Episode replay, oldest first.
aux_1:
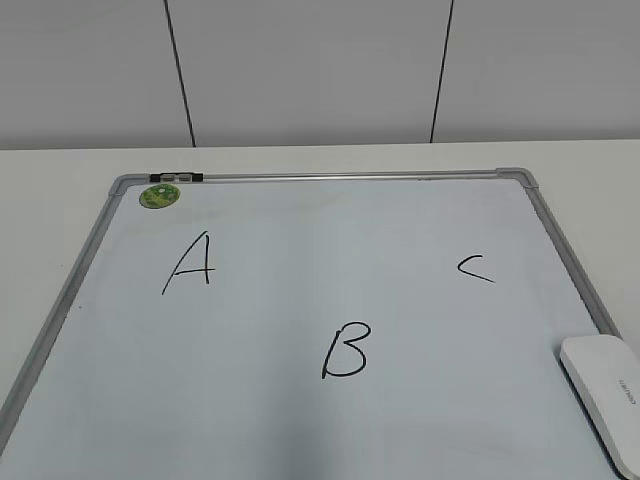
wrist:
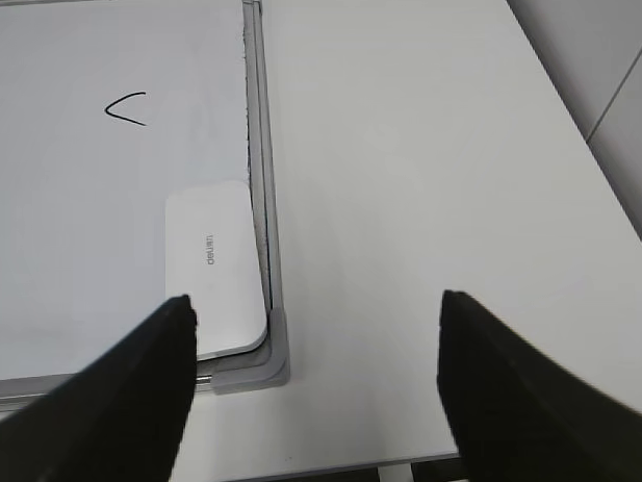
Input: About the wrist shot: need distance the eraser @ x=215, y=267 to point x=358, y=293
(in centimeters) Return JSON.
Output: {"estimate_cm": 10.1}
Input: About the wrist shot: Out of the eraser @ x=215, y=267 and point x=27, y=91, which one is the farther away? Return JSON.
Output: {"estimate": "point x=27, y=91"}
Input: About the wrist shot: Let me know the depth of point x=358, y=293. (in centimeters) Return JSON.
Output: {"estimate_cm": 36.2}
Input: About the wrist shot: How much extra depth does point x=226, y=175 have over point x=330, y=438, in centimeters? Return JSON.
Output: {"estimate_cm": 8.9}
